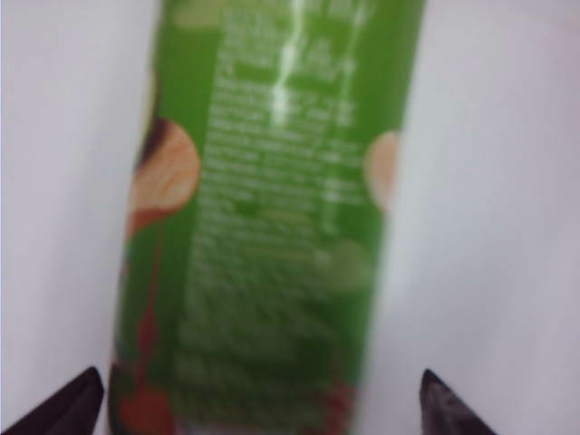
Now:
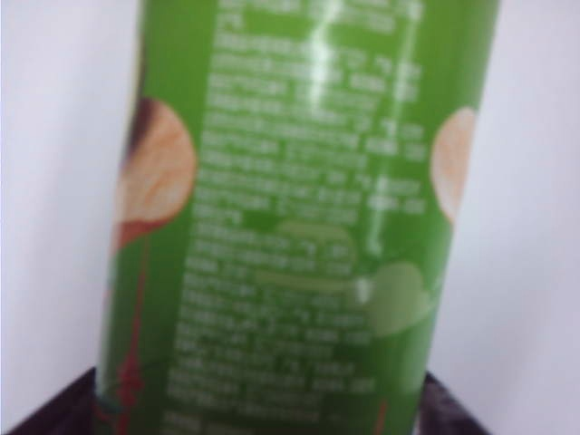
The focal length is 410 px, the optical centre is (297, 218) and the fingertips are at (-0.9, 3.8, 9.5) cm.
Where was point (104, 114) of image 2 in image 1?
[118, 126]
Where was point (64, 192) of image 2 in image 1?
[83, 191]
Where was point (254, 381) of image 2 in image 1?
[243, 329]
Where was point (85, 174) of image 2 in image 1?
[101, 176]
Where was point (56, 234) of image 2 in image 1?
[75, 226]
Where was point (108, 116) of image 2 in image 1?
[121, 128]
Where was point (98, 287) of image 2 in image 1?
[113, 266]
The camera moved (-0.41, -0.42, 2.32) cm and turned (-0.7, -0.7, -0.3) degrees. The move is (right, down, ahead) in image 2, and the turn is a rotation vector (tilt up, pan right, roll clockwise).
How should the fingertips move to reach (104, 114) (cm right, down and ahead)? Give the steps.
Same point in image 1: (118, 126)
Lens distortion: small
Corrected for the turn = (118, 126) rotated by (0.7, 0.7, 0.3) degrees = (124, 120)
Parallax in x = 124 - 104 = 20 px
Pixels from centre = 124 - 297 = -173 px
Depth = (focal length · move right - pixels from centre · move ahead) / parallax = (410 · (-0.41) - (-173) · 2.32) / 20 = (-168.1 - (-401.36)) / 20 = 233.26 / 20 = 11.7 cm
Right of the camera = (x - centre x) · depth / focal length = (104 - 297) · 11.7 / 410 = -5.5 cm
Down from the camera = (y - centre y) · depth / focal length = (114 - 218) · 11.7 / 410 = -3.0 cm
From the fingertips = (right, down, depth) - fingertips = (-5.5, -3.0, 11.7) - (-0.9, 3.8, 9.5) = (-4.6, -6.8, 2.2) cm
Between the fingers? no
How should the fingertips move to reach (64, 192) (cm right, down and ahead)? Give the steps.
Same point in image 1: (83, 191)
Lens distortion: small
Corrected for the turn = (83, 191) rotated by (0.7, 0.7, 0.3) degrees = (89, 185)
Parallax in x = 89 - 64 = 25 px
Pixels from centre = 89 - 297 = -208 px
Depth = (focal length · move right - pixels from centre · move ahead) / parallax = (410 · (-0.41) - (-208) · 2.32) / 25 = (-168.1 - (-482.56)) / 25 = 314.46 / 25 = 12.6 cm
Right of the camera = (x - centre x) · depth / focal length = (64 - 297) · 12.6 / 410 = -7.2 cm
Down from the camera = (y - centre y) · depth / focal length = (192 - 218) · 12.6 / 410 = -0.8 cm
From the fingertips = (right, down, depth) - fingertips = (-7.2, -0.8, 12.6) - (-0.9, 3.8, 9.5) = (-6.3, -4.6, 3.1) cm
Between the fingers? no
